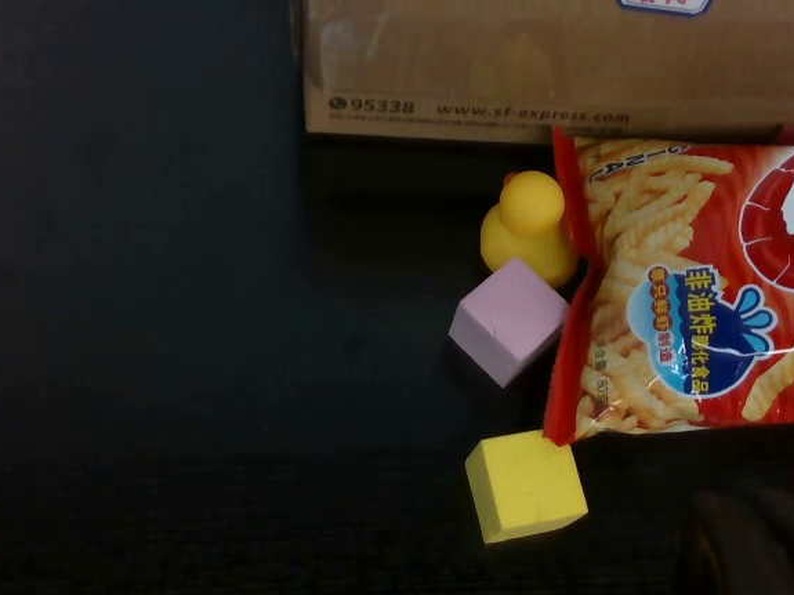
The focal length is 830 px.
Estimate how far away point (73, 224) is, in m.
0.38
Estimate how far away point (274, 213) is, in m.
0.39
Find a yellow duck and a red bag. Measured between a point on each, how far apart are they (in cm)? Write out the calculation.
Yellow duck: at (530, 220), depth ≈ 36.6 cm
Red bag: at (714, 318), depth ≈ 31.2 cm
Gap in the image plane ≈ 7.5 cm
Depth gap = 36.6 − 31.2 = 5.4 cm
Total distance = √(gap in the image plane² + depth gap²) = √(7.5² + 5.4²) = 9.2 cm
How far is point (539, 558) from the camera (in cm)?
34.0
